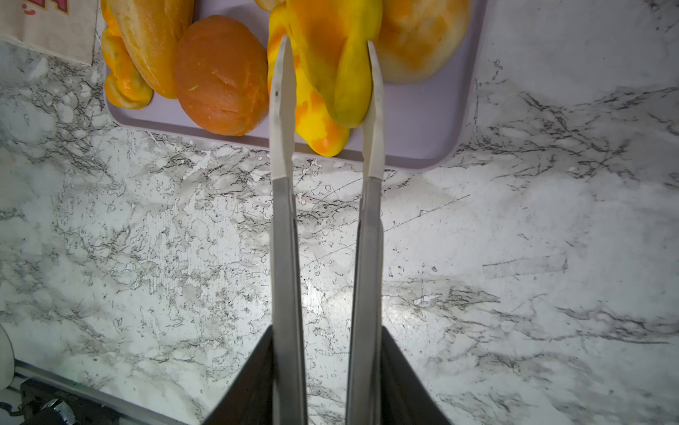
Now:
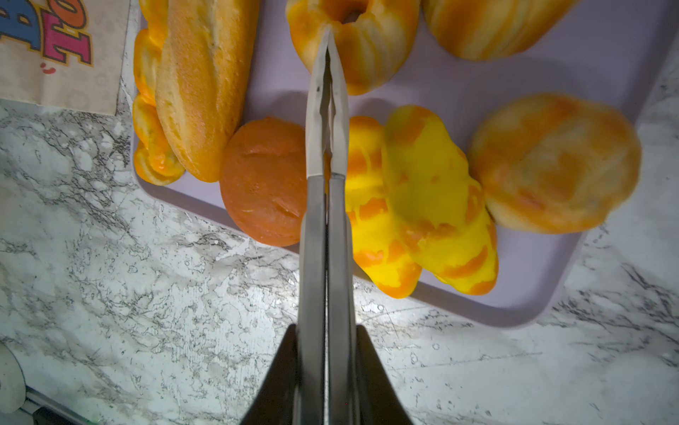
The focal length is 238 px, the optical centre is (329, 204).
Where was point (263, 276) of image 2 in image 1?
[225, 184]
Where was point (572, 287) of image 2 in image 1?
[483, 125]
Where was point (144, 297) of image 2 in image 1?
[122, 233]
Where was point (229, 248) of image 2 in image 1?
[194, 164]
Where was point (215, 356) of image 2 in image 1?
[189, 277]
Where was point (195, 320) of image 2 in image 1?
[169, 244]
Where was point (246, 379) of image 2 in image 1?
[218, 294]
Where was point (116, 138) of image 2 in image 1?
[93, 86]
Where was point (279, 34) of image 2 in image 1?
out of view
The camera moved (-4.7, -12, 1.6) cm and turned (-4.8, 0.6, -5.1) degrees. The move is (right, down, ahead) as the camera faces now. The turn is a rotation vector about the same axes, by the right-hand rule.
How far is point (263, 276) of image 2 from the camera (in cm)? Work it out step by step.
In image 1: (225, 184)
Lens distortion: small
Without the rotation = (225, 184) rotated by (4.8, -0.6, 5.1) degrees = (224, 154)
Shift in y = 154 − 276 = -122 px
Pixels from centre = 154 − 204 = -50 px
Depth = (focal length × move down − pixels from centre × move ahead) / shift = (238 × (-12) − (-50) × 1.6) / (-122) = (-2856 − (-80)) / (-122) = -2776 / (-122) = 22.8 cm
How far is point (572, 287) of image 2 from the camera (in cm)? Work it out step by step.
In image 1: (483, 125)
Lens distortion: small
Without the rotation = (483, 125) rotated by (4.8, -0.6, 5.1) degrees = (491, 117)
Shift in y = 117 − 287 = -170 px
Pixels from centre = 117 − 204 = -87 px
Depth = (focal length × move down − pixels from centre × move ahead) / shift = (238 × (-12) − (-87) × 1.6) / (-170) = (-2856 − (-139.2)) / (-170) = -2716.8 / (-170) = 16.0 cm
